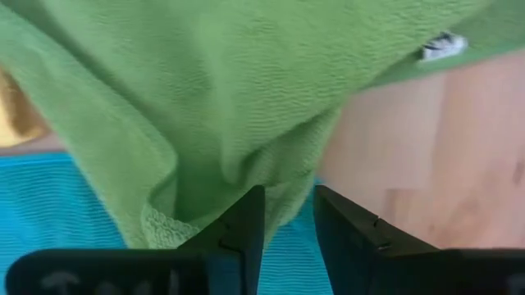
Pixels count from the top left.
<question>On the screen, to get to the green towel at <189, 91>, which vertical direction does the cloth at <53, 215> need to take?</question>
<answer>Up</answer>
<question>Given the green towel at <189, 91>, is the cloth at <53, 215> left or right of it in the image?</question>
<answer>Left</answer>
